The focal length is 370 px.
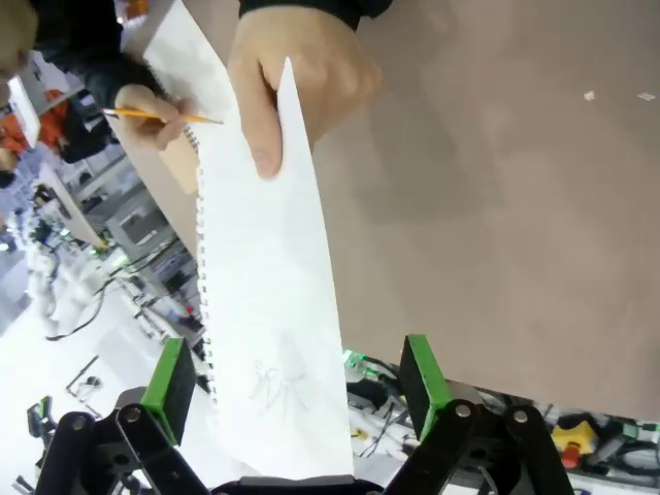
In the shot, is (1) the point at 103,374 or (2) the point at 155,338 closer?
(1) the point at 103,374

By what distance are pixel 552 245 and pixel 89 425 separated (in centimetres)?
31.4

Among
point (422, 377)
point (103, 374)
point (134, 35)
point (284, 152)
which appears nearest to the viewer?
point (422, 377)

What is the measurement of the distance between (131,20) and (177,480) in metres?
0.540

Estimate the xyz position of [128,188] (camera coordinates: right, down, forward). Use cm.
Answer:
(-162.9, -55.0, 269.5)

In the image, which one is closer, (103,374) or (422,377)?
(422,377)

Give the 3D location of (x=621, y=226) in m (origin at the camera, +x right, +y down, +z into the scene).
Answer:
(0.213, -0.022, 0.217)

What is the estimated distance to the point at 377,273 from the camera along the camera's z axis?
1.433ft

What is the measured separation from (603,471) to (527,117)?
870 millimetres

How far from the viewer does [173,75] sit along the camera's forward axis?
1.347ft

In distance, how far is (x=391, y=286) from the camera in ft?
1.432

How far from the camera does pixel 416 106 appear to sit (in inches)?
10.51

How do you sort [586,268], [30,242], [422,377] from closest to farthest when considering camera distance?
[422,377]
[586,268]
[30,242]

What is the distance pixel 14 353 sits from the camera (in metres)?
1.870

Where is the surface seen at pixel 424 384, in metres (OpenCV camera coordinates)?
(0.029, 0.039, 0.109)

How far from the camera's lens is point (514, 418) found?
0.291 ft

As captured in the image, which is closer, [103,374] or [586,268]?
[586,268]

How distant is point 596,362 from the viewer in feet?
1.010

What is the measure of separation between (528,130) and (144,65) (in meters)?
0.478

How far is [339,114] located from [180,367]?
15.7 cm

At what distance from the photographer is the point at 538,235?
272mm

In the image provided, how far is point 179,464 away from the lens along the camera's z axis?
7.1cm

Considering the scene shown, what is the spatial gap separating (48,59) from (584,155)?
2.250 feet
